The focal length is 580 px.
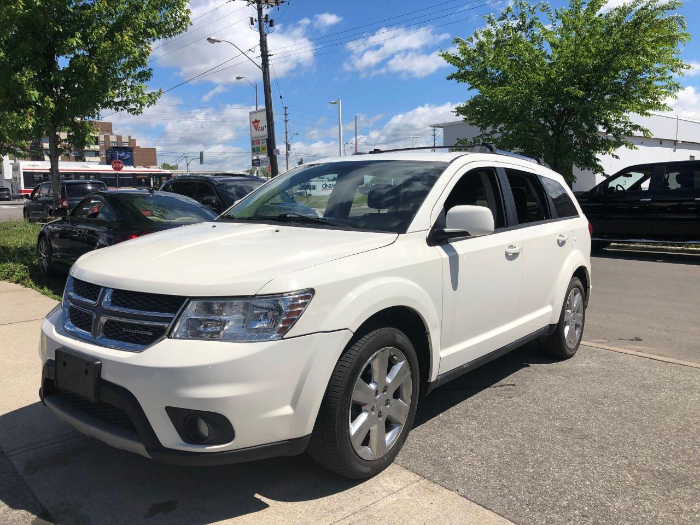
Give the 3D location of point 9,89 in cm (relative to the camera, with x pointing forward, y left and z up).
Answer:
(952, 561, 284)

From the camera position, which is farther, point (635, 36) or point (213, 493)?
point (635, 36)

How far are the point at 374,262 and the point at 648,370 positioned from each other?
125 inches

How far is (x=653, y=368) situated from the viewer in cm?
492

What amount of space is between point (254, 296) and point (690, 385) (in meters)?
3.71

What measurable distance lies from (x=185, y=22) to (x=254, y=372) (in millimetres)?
10496

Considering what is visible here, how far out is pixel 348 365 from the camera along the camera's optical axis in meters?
2.75

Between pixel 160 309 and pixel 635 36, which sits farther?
pixel 635 36

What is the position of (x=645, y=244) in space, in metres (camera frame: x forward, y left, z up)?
(13.84, -7.07, 0.43)

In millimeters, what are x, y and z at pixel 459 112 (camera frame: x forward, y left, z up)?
(18625, -3537, 4842)

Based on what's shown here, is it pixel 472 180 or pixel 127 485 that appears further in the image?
pixel 472 180

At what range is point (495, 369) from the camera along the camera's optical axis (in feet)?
16.1

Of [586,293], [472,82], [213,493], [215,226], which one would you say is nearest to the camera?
[213,493]

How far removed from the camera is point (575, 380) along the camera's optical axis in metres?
4.60

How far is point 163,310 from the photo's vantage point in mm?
2607

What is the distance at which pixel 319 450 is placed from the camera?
277 centimetres

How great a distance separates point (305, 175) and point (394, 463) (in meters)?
2.17

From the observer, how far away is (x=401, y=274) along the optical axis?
3.08 metres

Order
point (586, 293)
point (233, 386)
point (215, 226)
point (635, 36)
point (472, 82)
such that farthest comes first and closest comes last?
point (472, 82) > point (635, 36) > point (586, 293) > point (215, 226) > point (233, 386)

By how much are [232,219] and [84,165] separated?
157 ft

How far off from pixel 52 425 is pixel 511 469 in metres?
2.86

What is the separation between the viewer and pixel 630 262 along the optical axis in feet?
39.1

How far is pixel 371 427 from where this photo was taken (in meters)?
2.97
